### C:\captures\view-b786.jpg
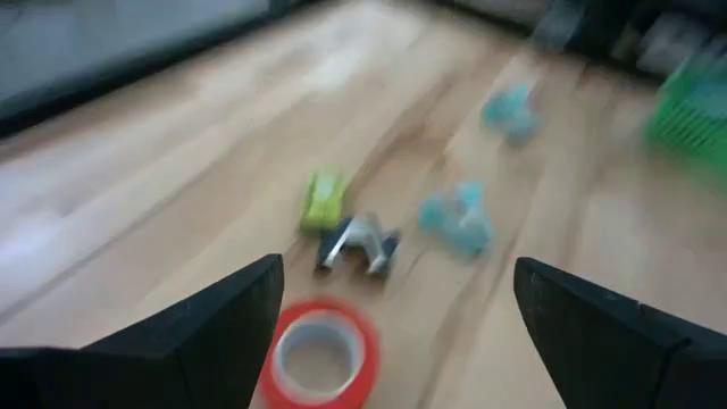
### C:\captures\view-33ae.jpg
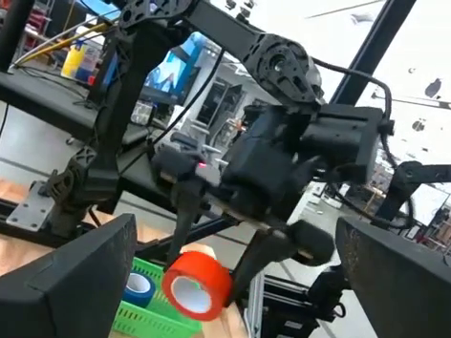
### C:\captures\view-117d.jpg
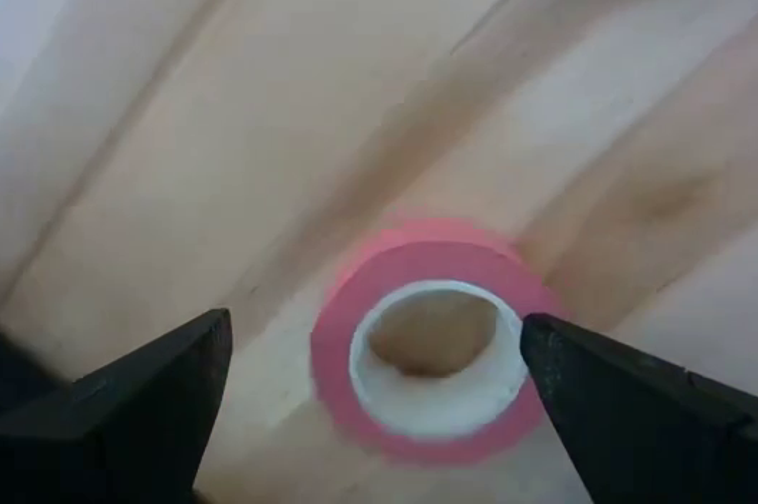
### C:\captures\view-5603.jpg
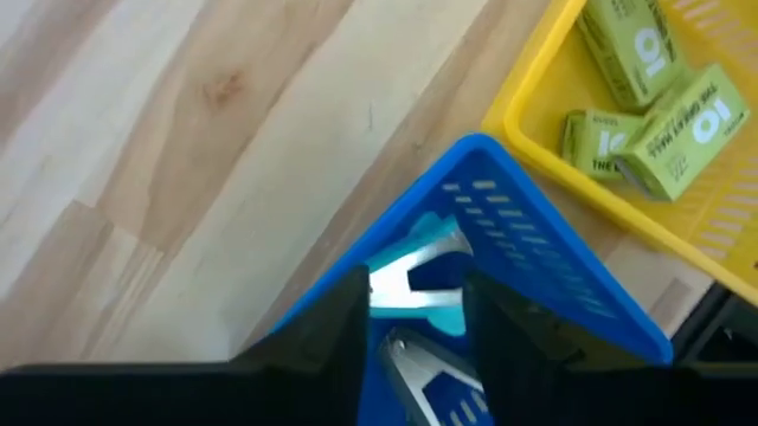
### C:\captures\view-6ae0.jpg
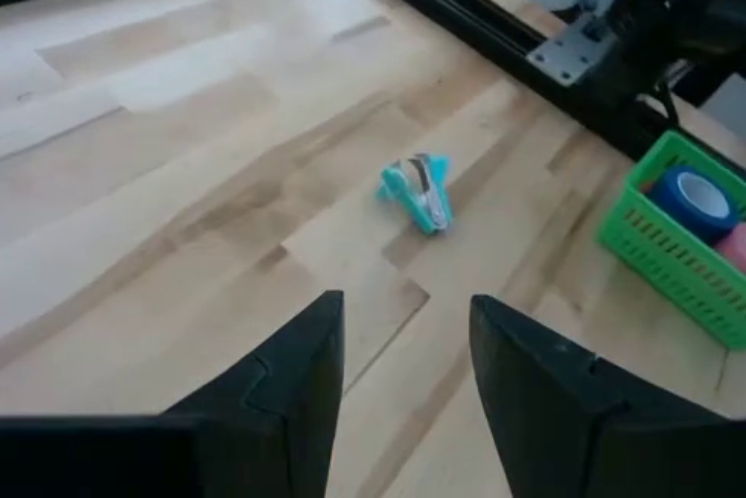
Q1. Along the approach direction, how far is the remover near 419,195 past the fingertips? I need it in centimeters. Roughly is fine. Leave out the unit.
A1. 23

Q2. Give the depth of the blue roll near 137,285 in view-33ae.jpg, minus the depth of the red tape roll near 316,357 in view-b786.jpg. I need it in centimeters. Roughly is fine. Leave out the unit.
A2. 27

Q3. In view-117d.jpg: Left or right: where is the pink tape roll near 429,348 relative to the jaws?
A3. right

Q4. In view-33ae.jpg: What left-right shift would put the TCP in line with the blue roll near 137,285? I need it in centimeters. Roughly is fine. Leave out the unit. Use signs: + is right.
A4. -12

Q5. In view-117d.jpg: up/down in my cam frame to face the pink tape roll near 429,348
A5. down

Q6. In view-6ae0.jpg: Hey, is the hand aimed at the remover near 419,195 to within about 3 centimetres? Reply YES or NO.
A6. NO

